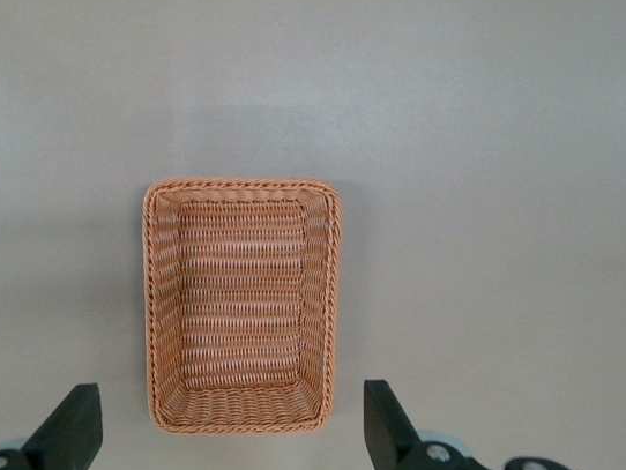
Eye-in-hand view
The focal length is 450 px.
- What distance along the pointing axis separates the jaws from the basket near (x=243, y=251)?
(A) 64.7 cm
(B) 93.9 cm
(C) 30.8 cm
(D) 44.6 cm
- (D) 44.6 cm
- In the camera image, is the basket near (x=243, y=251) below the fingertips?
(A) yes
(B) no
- (B) no
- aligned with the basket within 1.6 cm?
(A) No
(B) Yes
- (A) No
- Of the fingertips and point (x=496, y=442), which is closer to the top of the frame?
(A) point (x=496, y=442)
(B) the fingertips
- (B) the fingertips
